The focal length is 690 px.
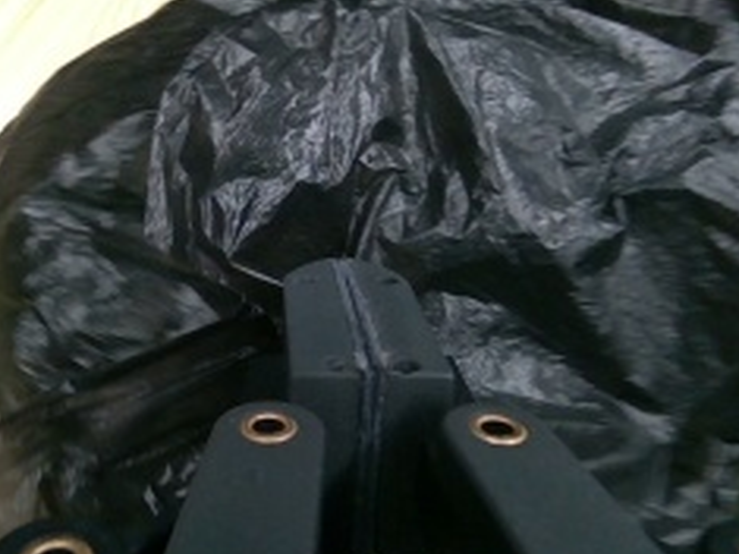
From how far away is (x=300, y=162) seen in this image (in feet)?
0.484

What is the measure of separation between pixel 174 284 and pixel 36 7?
0.415 meters

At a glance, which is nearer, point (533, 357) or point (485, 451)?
point (485, 451)

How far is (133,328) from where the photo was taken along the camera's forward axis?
0.123 m

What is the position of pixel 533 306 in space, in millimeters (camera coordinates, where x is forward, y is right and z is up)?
(152, 34, -6)

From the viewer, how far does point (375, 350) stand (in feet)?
0.288

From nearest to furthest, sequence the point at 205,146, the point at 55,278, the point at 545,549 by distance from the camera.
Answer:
1. the point at 545,549
2. the point at 55,278
3. the point at 205,146

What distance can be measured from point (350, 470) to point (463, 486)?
0.068ft

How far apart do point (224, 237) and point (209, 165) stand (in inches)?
0.77

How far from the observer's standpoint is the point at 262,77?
0.524 ft

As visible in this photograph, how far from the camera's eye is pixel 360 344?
0.089 meters

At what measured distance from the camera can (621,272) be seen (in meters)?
0.156

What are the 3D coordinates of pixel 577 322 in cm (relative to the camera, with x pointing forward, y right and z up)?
(15.1, 4.3, -1.0)

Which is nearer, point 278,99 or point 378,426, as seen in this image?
point 378,426

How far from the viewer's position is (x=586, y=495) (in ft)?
0.212

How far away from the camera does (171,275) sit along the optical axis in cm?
13.0

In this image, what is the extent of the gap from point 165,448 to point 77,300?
0.108 feet

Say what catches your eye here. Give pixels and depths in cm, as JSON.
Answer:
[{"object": "bag", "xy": [492, 162], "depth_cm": 15.7}]
